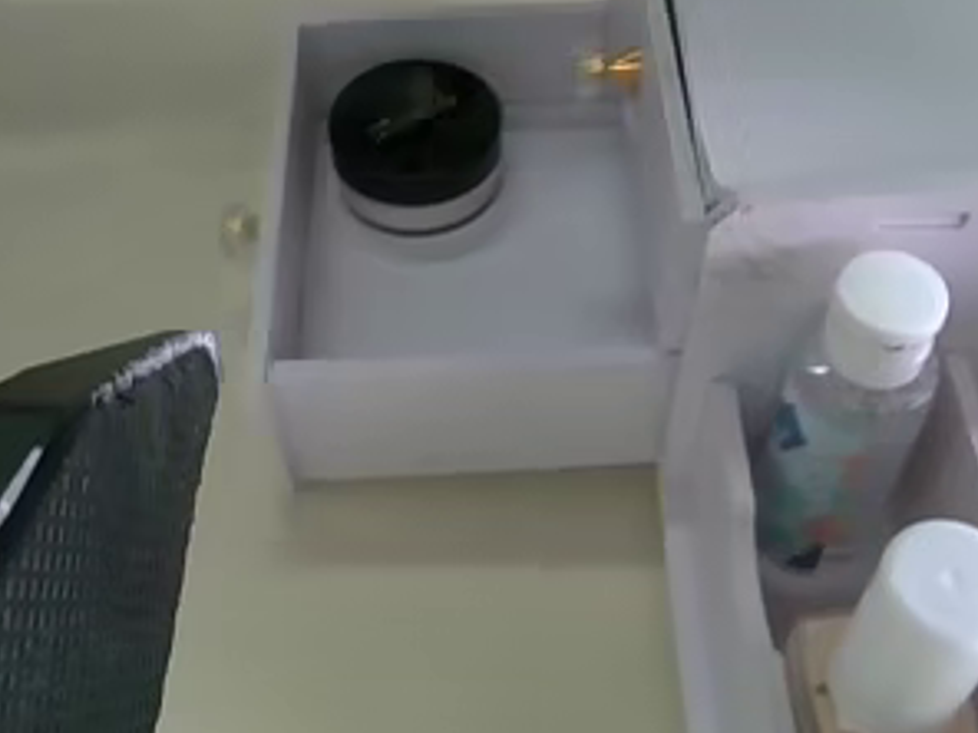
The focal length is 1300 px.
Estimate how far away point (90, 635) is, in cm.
7.5
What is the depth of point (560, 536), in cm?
34.9
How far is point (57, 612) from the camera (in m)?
0.070
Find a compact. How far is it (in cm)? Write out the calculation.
Position in the image: (417, 127)
Edges: (414, 61), (414, 236)
Size in the image = 236 - 61 = 175 px
Actual size ~ 5.4 cm
Distance = focal length * actual size / size in the image = 1300 * 5.4 / 175 = 40.1 cm
